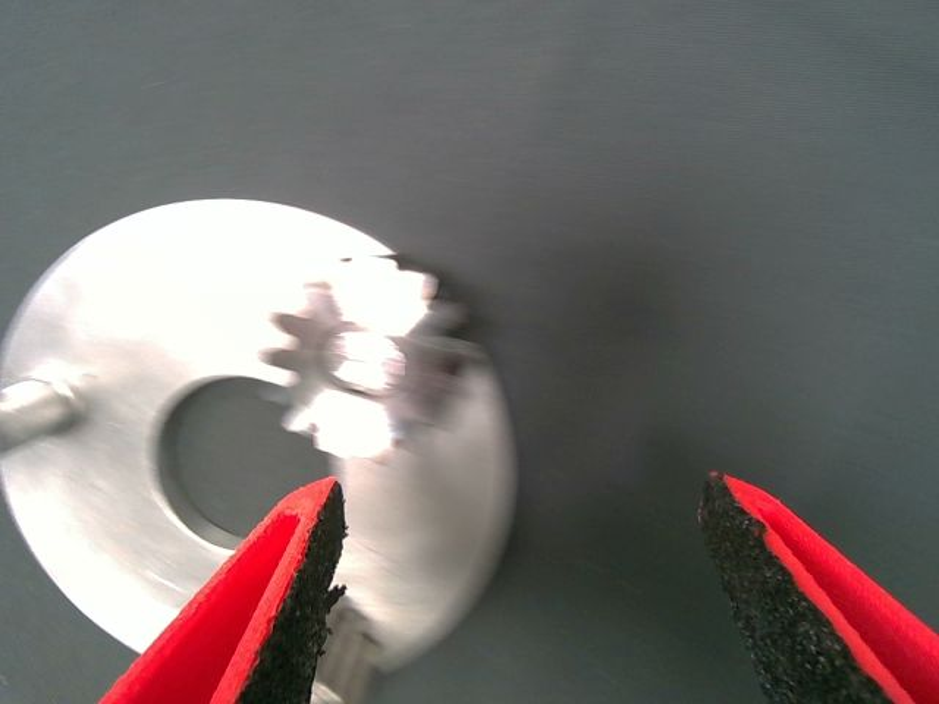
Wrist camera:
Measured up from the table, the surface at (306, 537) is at 7cm.
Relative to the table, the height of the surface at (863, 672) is 8cm.
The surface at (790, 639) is 7cm above the table.
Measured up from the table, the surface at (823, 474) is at 0cm.
